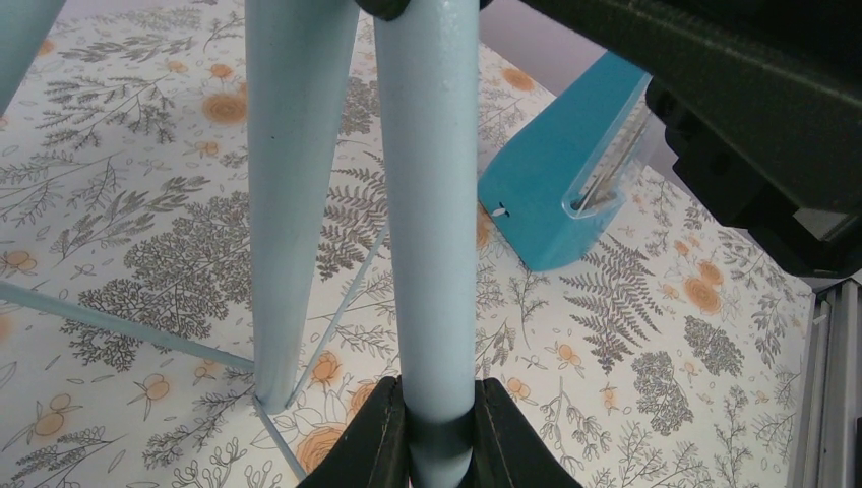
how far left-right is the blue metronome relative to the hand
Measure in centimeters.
Close to 9.1 cm to the right.
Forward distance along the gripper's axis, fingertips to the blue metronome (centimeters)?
26.3 cm or so.
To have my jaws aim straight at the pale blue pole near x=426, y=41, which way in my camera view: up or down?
I'd say up.
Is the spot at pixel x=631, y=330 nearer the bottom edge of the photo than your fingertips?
No.
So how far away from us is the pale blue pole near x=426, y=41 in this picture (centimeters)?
Close to 5.5 cm.
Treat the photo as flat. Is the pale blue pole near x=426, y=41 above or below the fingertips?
The pale blue pole near x=426, y=41 appears above the fingertips in the photo.
